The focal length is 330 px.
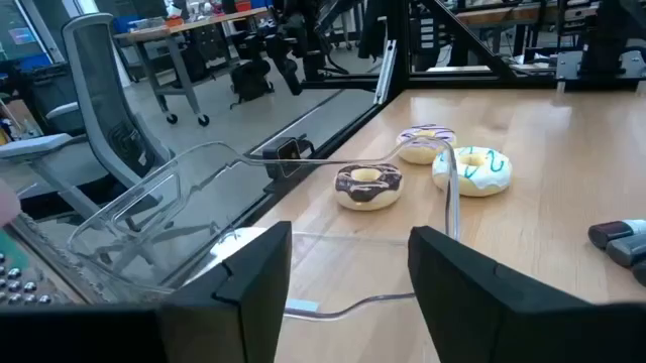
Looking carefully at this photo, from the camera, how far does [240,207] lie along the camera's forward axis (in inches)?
16.27

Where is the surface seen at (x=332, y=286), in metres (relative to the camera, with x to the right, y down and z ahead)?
(0.010, 0.093, 0.283)

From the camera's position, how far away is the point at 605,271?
9.92 inches

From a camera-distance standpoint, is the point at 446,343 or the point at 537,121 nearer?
the point at 446,343

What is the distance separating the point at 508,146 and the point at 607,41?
298mm

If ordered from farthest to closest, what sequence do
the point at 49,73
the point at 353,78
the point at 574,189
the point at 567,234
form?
the point at 49,73
the point at 353,78
the point at 574,189
the point at 567,234

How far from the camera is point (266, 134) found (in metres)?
2.988

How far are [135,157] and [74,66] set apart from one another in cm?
37.6

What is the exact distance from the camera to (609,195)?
0.329 meters

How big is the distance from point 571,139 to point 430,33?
1.277 feet

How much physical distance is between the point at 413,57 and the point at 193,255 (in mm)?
635

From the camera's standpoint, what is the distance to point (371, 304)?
0.857 feet

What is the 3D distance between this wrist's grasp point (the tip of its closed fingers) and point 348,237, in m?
0.233

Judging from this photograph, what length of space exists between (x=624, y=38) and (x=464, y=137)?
32.0cm

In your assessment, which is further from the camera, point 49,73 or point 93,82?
point 49,73

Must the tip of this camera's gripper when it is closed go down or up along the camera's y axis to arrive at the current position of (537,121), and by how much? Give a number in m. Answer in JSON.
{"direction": "up", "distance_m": 0.107}

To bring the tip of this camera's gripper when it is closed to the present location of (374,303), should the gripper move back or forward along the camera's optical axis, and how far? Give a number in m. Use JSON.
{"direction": "forward", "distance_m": 0.153}

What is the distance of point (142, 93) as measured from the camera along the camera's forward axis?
158.41 inches

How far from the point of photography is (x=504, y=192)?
14.18 inches

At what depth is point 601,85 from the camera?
55.6cm

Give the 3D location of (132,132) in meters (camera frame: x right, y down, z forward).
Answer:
(-0.751, -0.185, 1.300)

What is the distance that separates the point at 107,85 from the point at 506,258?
135.4cm

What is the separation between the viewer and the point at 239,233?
1.212 feet

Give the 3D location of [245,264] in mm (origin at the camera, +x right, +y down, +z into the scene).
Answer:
(-17, 19, 73)

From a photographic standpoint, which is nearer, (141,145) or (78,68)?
(78,68)

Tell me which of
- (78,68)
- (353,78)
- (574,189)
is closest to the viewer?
(574,189)

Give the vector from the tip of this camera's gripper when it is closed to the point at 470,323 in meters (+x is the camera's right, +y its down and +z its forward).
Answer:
(0.021, 0.012, -0.041)
